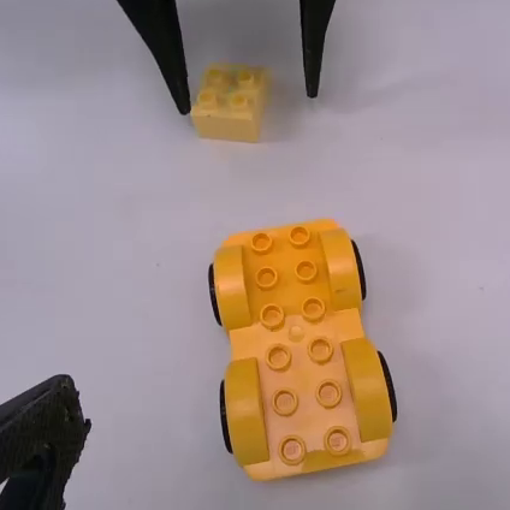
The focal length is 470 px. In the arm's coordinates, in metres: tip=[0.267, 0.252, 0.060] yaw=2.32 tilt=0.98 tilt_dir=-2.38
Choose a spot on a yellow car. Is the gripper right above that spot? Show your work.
Yellow car: at (307, 389)
Where the gripper would land: (313, 438)
Error right in the picture ≈ -0.002 m
Error up in the picture ≈ 0.017 m
Picture right, in the arm's axes = (cos(yaw), sin(yaw)) = (cos(2.32), sin(2.32)) = (-0.681, 0.732)
Picture up, in the arm's axes = (-sin(yaw), cos(yaw)) = (-0.732, -0.681)
Move = error right × picture right + error up × picture up = -0.002 × (-0.681, 0.732) + 0.017 × (-0.732, -0.681) = (-0.011, -0.013) m
Goal = tip + move = (0.267, 0.252) + (-0.011, -0.013) = (0.256, 0.239) m
Distance to move = √((-0.011)² + (-0.013)²) = 0.017 m
Lined up (within 0.02 m)? 0.017 < 0.02, so yes
